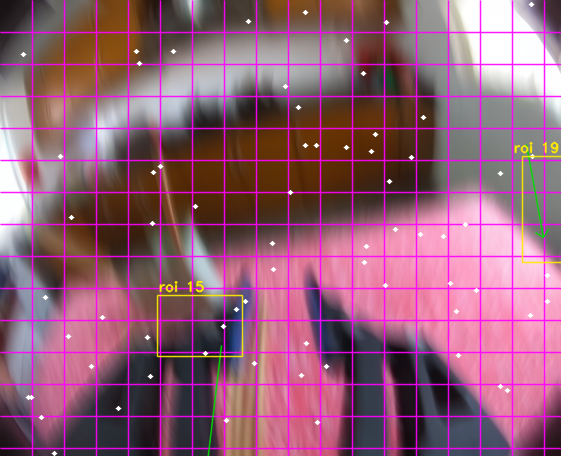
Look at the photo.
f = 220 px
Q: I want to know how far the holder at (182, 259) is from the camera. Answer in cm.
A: 19.8 cm
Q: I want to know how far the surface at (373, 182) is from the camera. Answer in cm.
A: 147.1 cm
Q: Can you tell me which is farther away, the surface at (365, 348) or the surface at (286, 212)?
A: the surface at (286, 212)
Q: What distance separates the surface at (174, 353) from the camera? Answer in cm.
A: 6.4 cm
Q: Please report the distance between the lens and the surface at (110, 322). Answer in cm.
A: 31.3 cm
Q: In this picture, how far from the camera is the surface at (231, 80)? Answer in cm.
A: 143.8 cm
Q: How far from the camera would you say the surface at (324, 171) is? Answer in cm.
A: 139.3 cm
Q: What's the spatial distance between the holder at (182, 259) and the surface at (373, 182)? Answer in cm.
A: 154.1 cm
